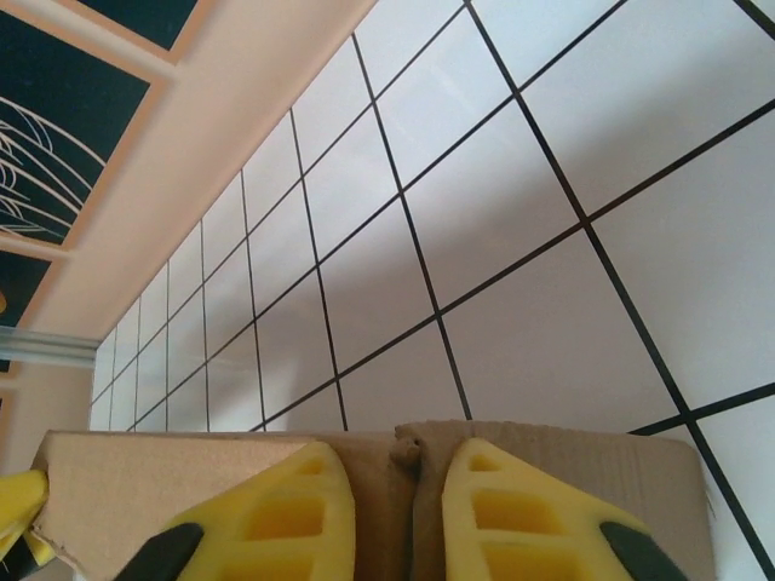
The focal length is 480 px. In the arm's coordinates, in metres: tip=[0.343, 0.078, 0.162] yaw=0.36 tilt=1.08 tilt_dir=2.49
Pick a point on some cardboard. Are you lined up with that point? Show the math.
Cardboard: at (649, 477)
Going straight down, the gripper lands at: (661, 474)
Error right in the image ~ 0.017 m, ignoring height (the point only appears left of the landing spot because of the viewpoint)
Error up in the image ~ -0.001 m
Image right, in the arm's axes = (cos(yaw), sin(yaw)) = (cos(0.36), sin(0.36)) = (0.936, 0.352)
Image up, in the arm's axes = (-sin(yaw), cos(yaw)) = (-0.352, 0.936)
Move = error right * image right + error up * image up = 0.017 * (0.936, 0.352) + (-0.001) * (-0.352, 0.936) = (0.016, 0.005) m
Target = tip + move = (0.343, 0.078) + (0.016, 0.005) = (0.359, 0.083) m
Length of the move = sqrt(0.016**2 + 0.005**2) = 0.017 m
Lined up (within 0.02 m)? 0.017 < 0.02, so yes
